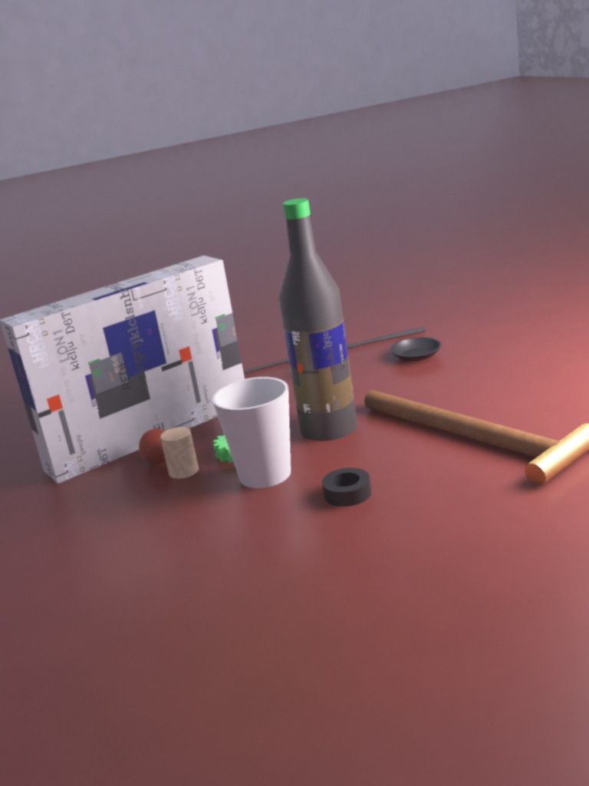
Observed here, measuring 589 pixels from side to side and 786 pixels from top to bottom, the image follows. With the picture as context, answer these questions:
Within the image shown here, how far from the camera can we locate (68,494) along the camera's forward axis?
3.670 feet

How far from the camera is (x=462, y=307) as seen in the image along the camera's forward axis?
153.4 cm

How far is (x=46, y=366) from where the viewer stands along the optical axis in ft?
3.613

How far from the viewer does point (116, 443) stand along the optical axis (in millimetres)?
1184

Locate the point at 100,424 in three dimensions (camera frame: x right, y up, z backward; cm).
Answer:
(-25.2, -4.0, -116.3)

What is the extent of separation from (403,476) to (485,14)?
4.011m

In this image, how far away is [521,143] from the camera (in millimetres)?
2849

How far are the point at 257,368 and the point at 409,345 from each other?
0.240 m

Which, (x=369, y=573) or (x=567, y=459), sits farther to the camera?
(x=567, y=459)

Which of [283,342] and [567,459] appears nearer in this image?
[567,459]

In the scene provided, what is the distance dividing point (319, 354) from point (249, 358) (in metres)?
0.376

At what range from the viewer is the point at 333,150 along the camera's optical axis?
10.815 ft

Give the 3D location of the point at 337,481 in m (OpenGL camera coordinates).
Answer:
(0.049, -0.101, -1.027)

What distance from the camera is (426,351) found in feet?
4.483

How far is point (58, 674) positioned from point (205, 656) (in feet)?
0.441

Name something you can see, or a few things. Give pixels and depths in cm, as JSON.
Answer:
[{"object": "hammer", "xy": [491, 434], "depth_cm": 105.8}, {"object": "bottle", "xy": [314, 335], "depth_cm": 109.1}]

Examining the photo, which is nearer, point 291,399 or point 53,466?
point 53,466

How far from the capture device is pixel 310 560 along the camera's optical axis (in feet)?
2.984
